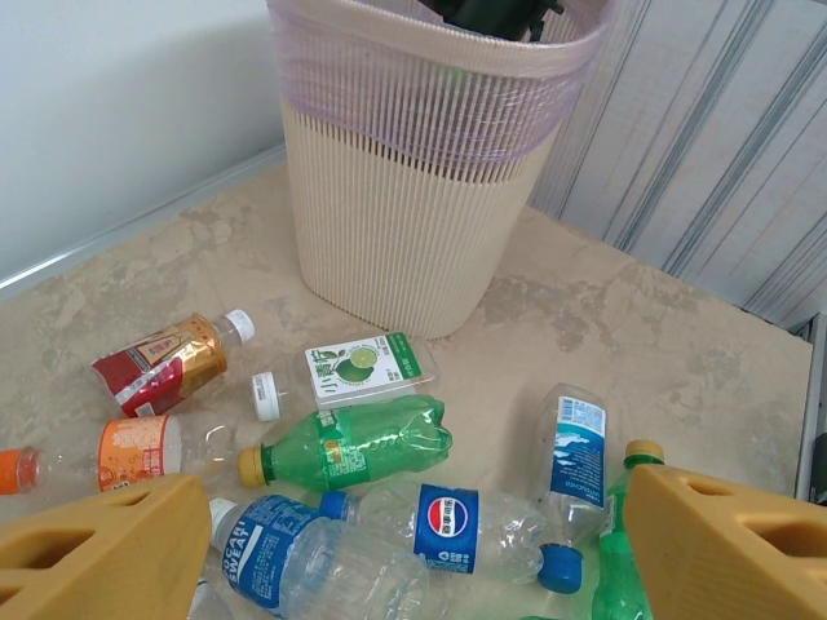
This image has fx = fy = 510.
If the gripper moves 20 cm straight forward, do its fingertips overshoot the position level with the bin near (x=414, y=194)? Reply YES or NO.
NO.

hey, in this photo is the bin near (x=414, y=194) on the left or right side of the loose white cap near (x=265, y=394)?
Right.

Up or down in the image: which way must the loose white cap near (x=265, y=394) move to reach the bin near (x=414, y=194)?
Up.

